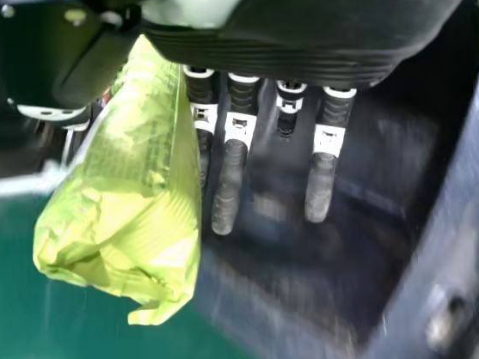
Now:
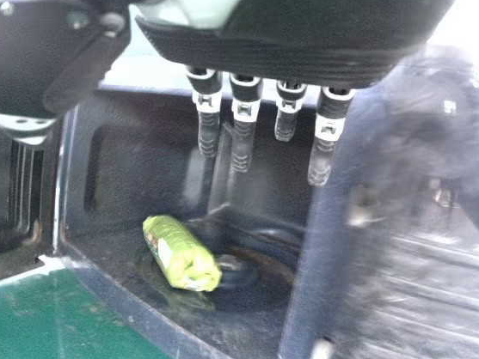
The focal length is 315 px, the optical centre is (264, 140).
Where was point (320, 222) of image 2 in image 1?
out of view
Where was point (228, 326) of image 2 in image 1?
[285, 280]
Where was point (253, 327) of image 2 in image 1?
[314, 284]
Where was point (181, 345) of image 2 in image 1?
[222, 299]
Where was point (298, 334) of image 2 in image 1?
[420, 290]
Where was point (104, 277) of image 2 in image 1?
hidden
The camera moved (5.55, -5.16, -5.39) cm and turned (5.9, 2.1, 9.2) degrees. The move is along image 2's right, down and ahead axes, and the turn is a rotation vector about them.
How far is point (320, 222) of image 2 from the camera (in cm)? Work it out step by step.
Match in image 1: out of view, so can't triangulate
Estimated depth ≈ 17.1 cm
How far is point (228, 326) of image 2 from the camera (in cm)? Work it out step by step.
Match in image 1: (285, 280)
Lens distortion: too large to triangulate
Estimated depth ≈ 24.6 cm
